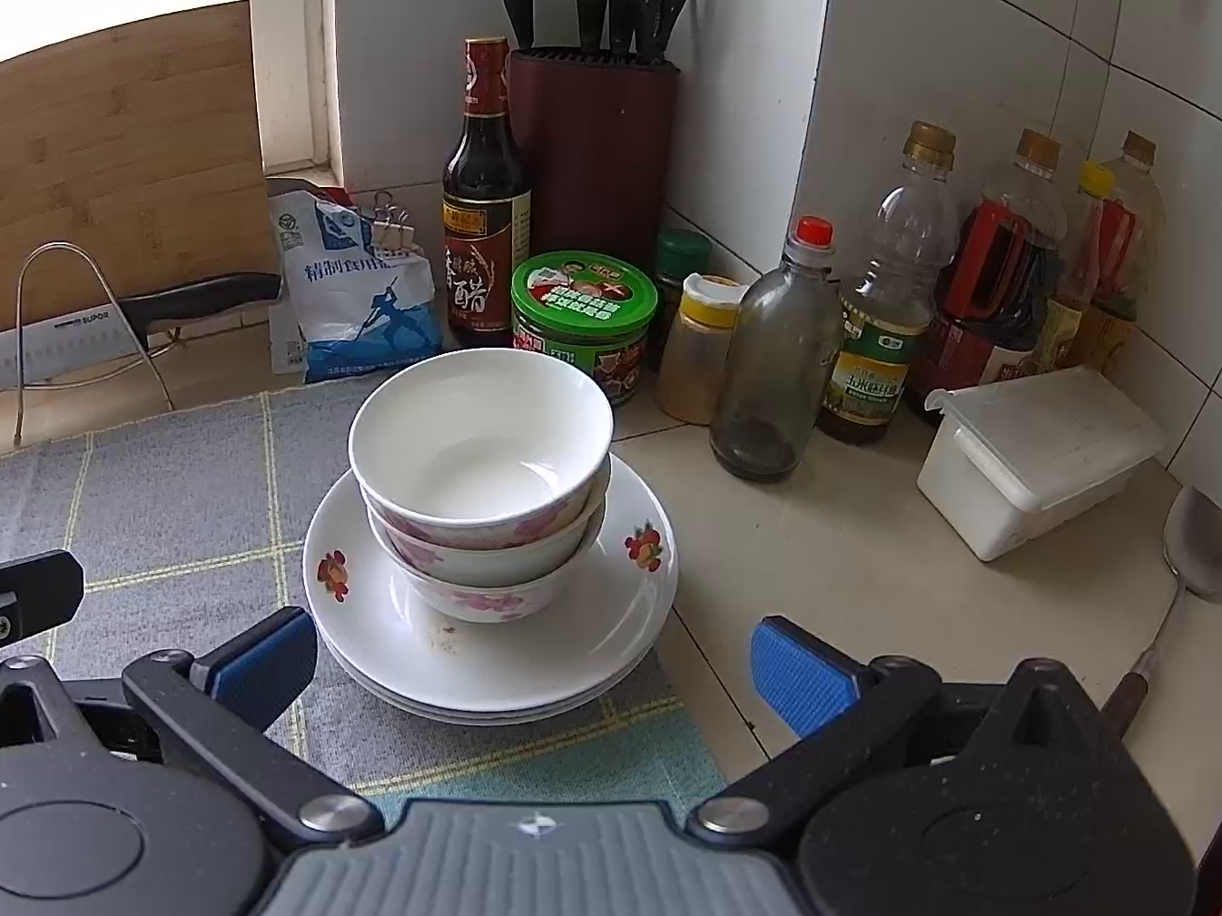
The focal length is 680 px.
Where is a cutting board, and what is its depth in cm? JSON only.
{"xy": [117, 143], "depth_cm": 39.2}
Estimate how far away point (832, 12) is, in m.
0.306
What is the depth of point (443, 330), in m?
0.551
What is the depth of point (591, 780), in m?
0.266
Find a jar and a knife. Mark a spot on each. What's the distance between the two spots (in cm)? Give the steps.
Jar: pixel (697, 344), depth ≈ 44.0 cm
Knife: pixel (62, 344), depth ≈ 41.5 cm
Difference in the image plane ≈ 46.7 cm
Depth difference = 44.0 - 41.5 = 2.5 cm
Total distance = √(difference in the image plane² + depth difference²) = √(46.7² + 2.5²) = 46.8 cm
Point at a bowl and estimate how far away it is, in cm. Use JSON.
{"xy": [476, 450], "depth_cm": 32.1}
